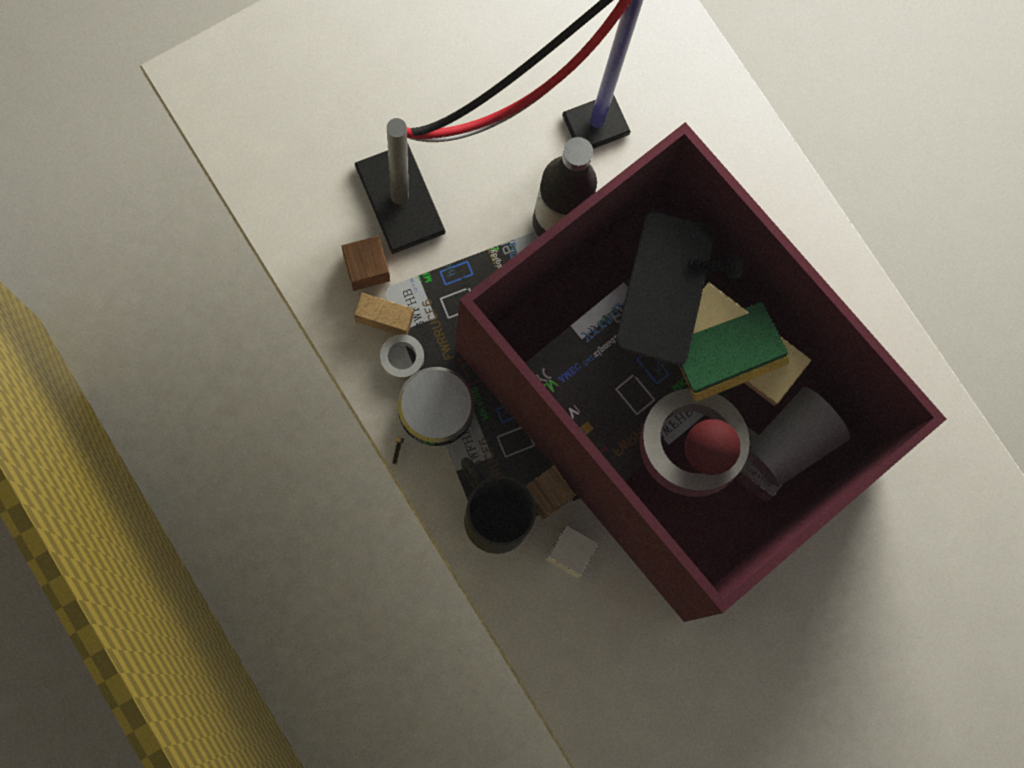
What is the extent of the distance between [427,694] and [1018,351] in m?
1.087

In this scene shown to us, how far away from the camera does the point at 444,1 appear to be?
1774 mm

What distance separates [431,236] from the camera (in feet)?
5.584

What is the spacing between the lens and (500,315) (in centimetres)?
166.2

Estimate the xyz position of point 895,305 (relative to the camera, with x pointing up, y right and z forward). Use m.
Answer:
(0.092, 0.447, 1.732)

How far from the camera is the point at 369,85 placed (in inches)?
68.80

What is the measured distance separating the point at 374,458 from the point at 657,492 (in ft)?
2.398

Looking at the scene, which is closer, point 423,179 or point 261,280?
point 423,179

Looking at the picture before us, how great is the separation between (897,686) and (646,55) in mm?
785

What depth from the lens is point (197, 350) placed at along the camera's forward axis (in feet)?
7.586

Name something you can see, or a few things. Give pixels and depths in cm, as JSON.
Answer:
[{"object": "block", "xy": [572, 551], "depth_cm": 161.3}]

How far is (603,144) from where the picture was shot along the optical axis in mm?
1746

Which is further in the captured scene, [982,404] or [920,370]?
[982,404]

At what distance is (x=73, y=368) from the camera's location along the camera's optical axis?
2.295 m

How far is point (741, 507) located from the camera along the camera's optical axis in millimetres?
1670

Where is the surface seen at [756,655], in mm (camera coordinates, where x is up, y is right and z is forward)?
(-300, 270, 1643)

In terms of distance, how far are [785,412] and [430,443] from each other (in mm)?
389

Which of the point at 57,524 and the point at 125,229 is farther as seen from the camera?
the point at 125,229
